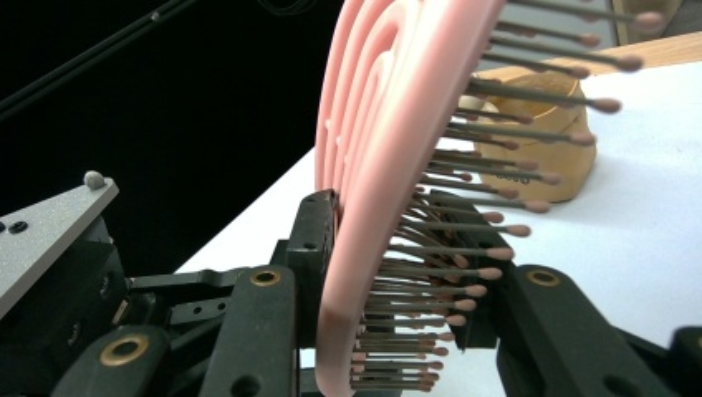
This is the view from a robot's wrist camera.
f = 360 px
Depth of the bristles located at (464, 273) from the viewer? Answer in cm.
7.7 cm.
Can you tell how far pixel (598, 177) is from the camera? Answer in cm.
Around 26.5 cm.
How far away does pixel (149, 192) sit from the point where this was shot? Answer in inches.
Somewhere near 45.3 in.
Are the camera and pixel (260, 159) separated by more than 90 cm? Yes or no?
yes
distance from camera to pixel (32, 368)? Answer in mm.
I'd estimate 104 mm.
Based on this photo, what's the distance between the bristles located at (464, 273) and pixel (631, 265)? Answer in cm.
Around 18.9 cm, point to point.
